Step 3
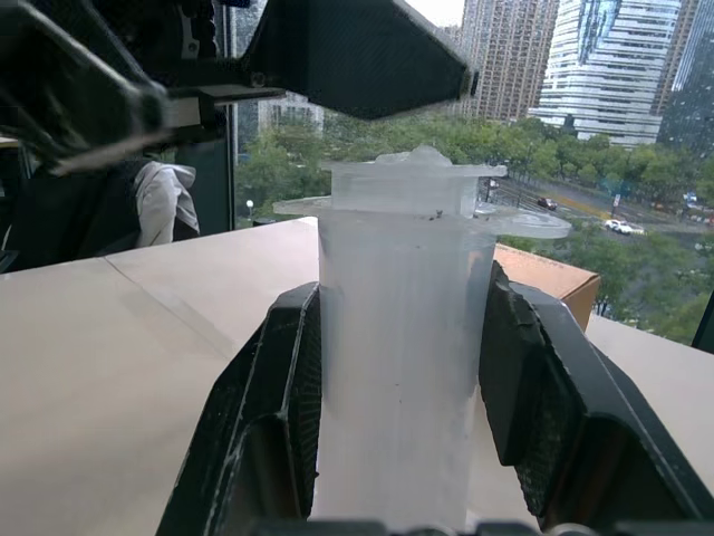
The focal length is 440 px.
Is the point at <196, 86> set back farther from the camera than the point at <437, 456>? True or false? True
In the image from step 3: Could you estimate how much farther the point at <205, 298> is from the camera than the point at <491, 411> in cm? 40.7 centimeters
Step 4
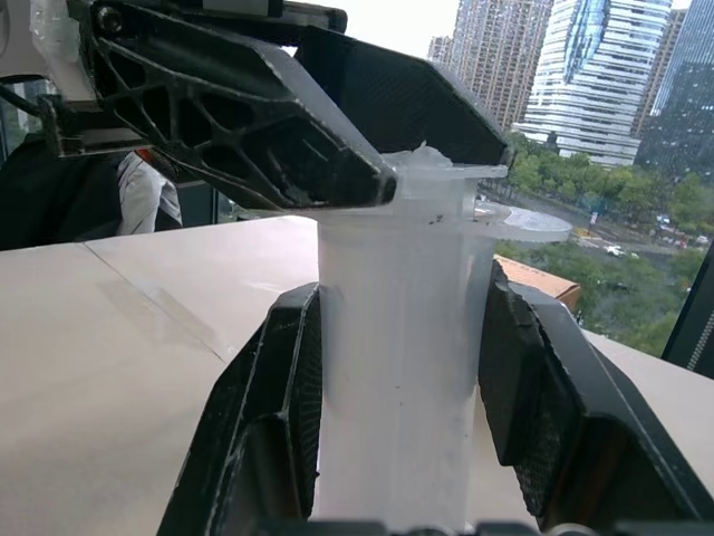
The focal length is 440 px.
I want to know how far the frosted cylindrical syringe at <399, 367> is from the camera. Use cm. 8.4 centimeters
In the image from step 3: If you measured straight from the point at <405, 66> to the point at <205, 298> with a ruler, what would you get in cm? 43.8 centimeters
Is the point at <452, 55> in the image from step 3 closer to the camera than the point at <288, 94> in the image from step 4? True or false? False
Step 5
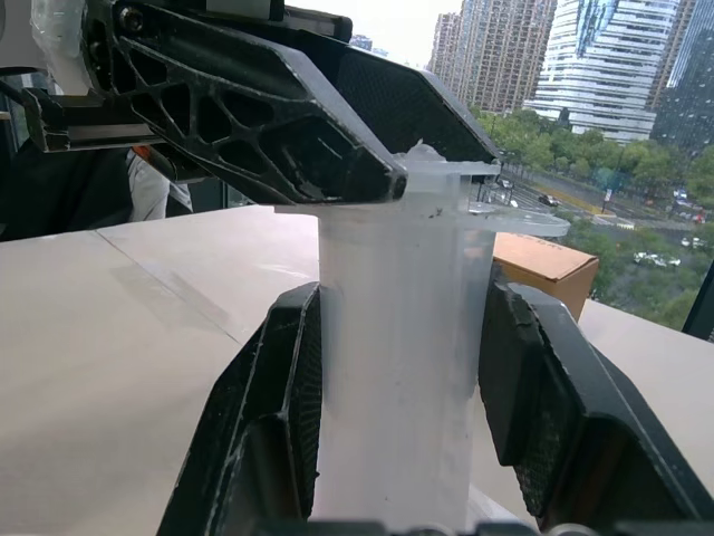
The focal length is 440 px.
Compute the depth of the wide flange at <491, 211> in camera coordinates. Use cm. 7.6 centimeters
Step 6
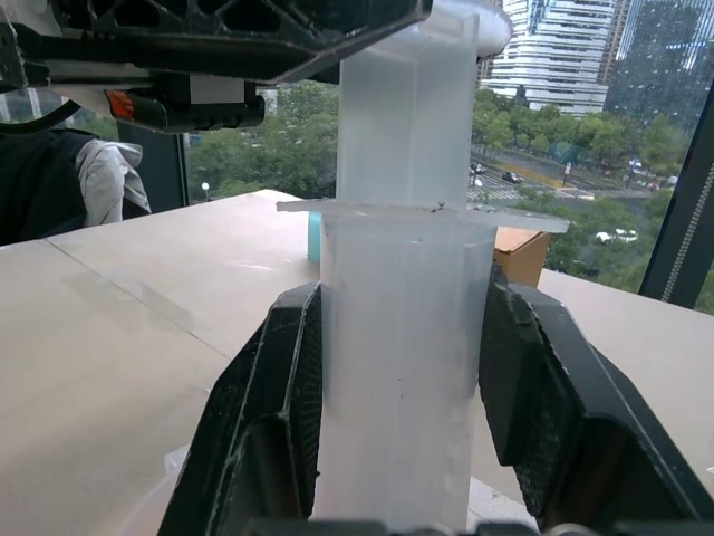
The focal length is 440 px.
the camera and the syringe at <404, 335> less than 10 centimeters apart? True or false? True
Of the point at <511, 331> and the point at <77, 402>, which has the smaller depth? The point at <511, 331>
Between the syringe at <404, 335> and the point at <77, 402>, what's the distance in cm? 30.6 centimeters
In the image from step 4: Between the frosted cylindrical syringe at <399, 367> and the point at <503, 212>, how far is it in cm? 3.5 centimeters
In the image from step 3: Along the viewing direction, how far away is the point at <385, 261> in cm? 8.2 centimeters
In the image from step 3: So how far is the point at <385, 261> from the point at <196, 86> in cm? 7.3 centimeters
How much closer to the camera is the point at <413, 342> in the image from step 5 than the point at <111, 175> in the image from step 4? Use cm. 74.1 centimeters
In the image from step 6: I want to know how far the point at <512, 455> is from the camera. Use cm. 7.1 centimeters
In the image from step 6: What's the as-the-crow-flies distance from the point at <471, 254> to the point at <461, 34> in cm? 3.8 centimeters
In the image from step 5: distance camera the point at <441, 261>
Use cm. 7.6 centimeters
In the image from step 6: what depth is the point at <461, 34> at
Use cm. 7.4 centimeters
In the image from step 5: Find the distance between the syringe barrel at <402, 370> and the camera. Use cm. 8.3 centimeters
